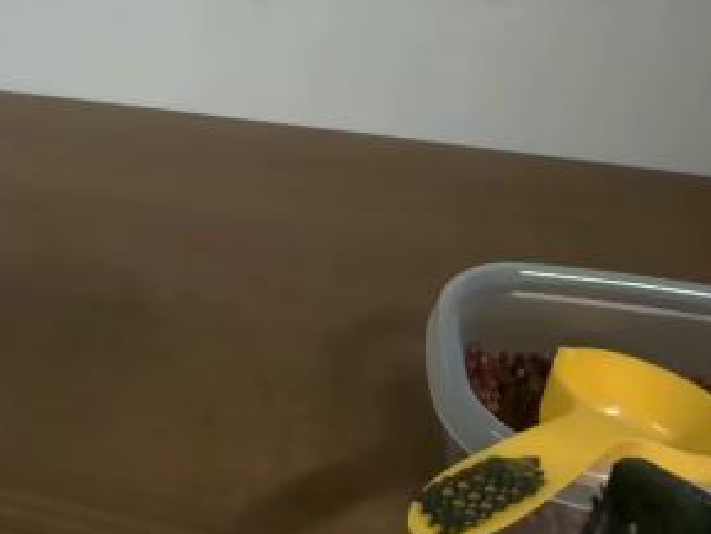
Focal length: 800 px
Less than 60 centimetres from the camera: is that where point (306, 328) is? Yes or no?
yes
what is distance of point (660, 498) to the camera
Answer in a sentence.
Seen from the camera, point (660, 498) lies at a depth of 9.2 centimetres.
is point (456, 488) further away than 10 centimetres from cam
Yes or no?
yes
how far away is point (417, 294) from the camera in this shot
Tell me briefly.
The picture puts point (417, 294) at a depth of 45.3 centimetres.
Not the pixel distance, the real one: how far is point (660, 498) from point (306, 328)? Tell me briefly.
As the crow flies, point (660, 498) to point (306, 328) is 32.5 centimetres.
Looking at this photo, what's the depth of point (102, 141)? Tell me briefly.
The distance from the camera to point (102, 141) is 55.8 centimetres.
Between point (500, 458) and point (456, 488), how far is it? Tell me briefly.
The straight-line distance between point (456, 488) and point (500, 458) is 2.2 centimetres.
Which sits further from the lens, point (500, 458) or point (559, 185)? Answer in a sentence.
Ranking point (559, 185) and point (500, 458) by depth, the farther comes out as point (559, 185).
